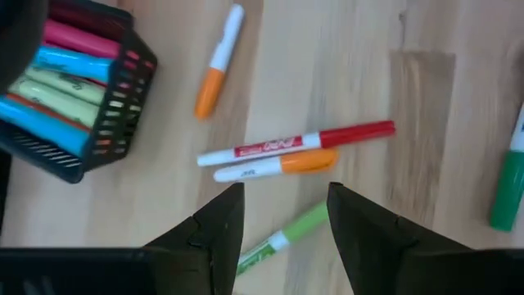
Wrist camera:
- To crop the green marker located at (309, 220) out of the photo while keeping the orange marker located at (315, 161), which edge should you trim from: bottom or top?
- bottom
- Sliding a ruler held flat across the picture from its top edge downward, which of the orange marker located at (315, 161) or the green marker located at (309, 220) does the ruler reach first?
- the orange marker
